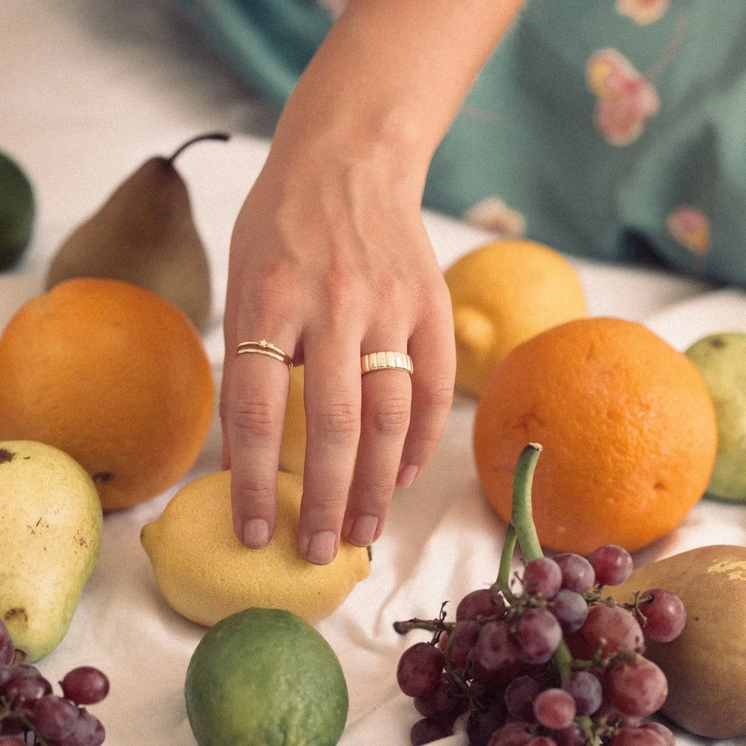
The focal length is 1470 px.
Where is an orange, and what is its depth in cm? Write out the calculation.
Location: (599, 434)
Edges: (487, 387), (708, 479)
Apparent size = sqrt((708 - 487)^2 + (479 - 387)^2) = 239 px
True size: about 8.9 cm
Depth = focal length * true size / apparent size = 1470 * 8.9 / 239 = 54.7 cm
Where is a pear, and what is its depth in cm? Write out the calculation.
Location: (144, 240)
Edges: (52, 261), (195, 228)
Apparent size = sqrt((195 - 52)^2 + (261 - 228)^2) = 147 px
True size: about 6.6 cm
Depth = focal length * true size / apparent size = 1470 * 6.6 / 147 = 66.0 cm
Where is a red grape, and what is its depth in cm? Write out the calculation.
Location: (635, 686)
Edges: (604, 677), (665, 695)
Apparent size = sqrt((665 - 604)^2 + (695 - 677)^2) = 64 px
True size: about 1.9 cm
Depth = focal length * true size / apparent size = 1470 * 1.9 / 64 = 43.6 cm
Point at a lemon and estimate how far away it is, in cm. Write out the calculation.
Location: (236, 568)
Edges: (140, 536), (362, 579)
Apparent size = sqrt((362 - 140)^2 + (579 - 536)^2) = 226 px
True size: about 7.8 cm
Depth = focal length * true size / apparent size = 1470 * 7.8 / 226 = 50.7 cm
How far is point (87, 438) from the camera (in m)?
0.54
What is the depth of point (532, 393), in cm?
55.4
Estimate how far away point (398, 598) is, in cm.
54.8
